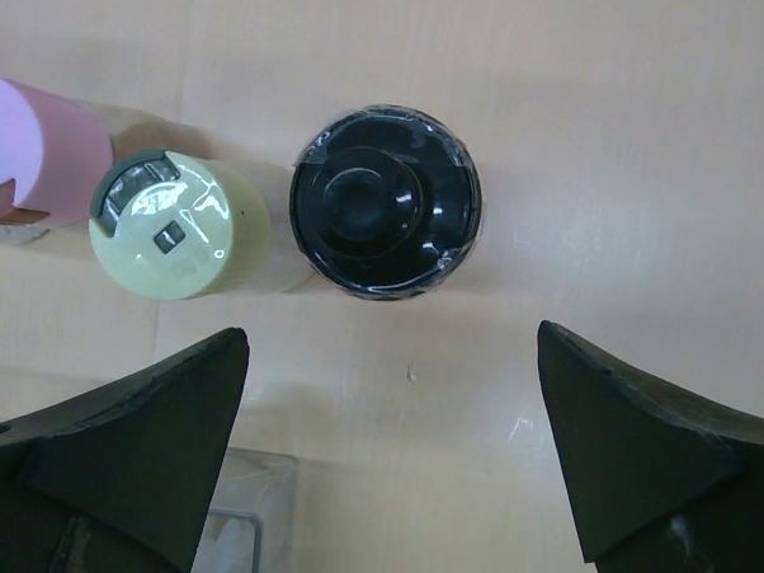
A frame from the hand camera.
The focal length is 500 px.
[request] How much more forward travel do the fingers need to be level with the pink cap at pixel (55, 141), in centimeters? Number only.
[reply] 5.4
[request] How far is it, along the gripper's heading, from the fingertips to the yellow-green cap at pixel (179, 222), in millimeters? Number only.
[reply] 28
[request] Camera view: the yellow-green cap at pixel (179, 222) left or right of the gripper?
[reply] left
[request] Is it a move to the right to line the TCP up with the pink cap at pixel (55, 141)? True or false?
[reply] False.
